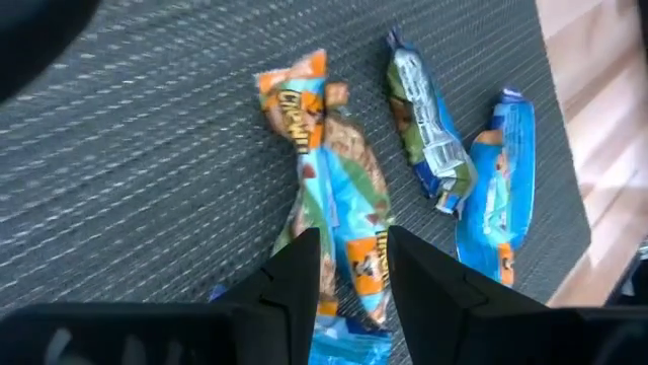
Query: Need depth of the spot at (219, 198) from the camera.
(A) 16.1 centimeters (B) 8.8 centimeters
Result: A
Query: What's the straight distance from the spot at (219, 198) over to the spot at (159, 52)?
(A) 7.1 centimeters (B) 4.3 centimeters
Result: A
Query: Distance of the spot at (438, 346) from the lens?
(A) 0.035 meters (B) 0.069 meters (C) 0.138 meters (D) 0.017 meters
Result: B
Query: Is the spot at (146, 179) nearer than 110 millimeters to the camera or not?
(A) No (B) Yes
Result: A
